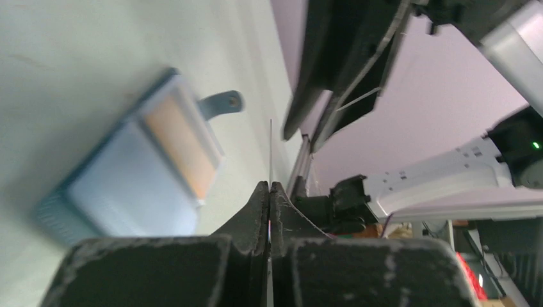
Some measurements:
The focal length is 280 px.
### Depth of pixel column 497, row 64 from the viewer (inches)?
11 inches

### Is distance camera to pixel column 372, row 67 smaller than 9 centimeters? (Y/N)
N

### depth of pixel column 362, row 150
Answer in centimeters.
79 centimeters

